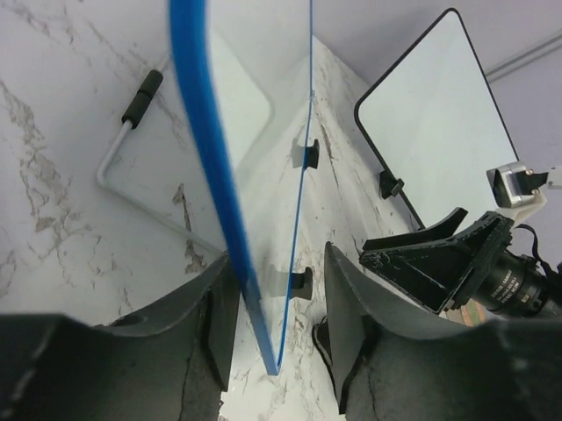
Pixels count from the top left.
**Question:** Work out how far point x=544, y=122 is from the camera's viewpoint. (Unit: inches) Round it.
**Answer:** 30 in

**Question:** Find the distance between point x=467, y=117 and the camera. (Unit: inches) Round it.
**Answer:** 24 in

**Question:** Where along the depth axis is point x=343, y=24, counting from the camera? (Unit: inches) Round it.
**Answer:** 23 in

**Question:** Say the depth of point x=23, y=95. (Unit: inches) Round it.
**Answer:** 7 in

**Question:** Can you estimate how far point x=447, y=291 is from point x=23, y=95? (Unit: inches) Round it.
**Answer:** 13 in

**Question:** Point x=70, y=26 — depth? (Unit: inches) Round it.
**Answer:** 8 in

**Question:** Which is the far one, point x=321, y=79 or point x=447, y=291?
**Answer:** point x=321, y=79

